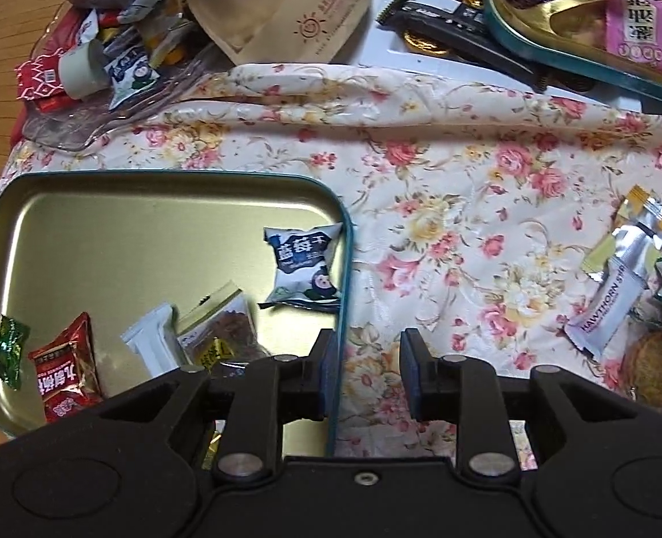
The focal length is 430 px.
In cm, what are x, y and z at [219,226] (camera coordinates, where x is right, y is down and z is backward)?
(-7.6, -2.8, -28.4)

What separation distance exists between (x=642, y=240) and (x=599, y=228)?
0.03m

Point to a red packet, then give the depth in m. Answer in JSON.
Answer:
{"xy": [66, 375], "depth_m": 0.244}

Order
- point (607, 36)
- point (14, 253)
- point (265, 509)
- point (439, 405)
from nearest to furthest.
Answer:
point (265, 509) → point (439, 405) → point (607, 36) → point (14, 253)

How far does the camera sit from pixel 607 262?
0.24 metres

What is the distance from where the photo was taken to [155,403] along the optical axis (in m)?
0.09

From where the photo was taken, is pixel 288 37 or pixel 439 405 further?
pixel 288 37

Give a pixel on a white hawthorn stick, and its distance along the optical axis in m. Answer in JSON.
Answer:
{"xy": [610, 309], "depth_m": 0.227}

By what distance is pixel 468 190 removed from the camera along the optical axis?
271 mm

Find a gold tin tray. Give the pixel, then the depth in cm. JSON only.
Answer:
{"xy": [134, 238], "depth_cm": 29.0}

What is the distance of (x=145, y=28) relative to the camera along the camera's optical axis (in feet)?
1.00

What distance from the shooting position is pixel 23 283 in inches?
11.59

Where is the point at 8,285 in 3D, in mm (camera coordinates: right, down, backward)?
(-282, 20, -294)

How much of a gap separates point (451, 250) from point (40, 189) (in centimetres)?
33.8

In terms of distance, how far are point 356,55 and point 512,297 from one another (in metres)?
0.21

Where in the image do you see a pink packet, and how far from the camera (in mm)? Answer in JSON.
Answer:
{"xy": [656, 26], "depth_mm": 214}

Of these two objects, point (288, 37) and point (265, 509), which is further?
point (288, 37)

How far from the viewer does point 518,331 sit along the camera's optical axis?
24.7 cm

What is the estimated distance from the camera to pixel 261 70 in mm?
262

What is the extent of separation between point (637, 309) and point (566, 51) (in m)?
0.18

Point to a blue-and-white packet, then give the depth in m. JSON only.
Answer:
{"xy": [301, 266], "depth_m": 0.246}

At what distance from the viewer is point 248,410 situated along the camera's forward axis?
80 millimetres
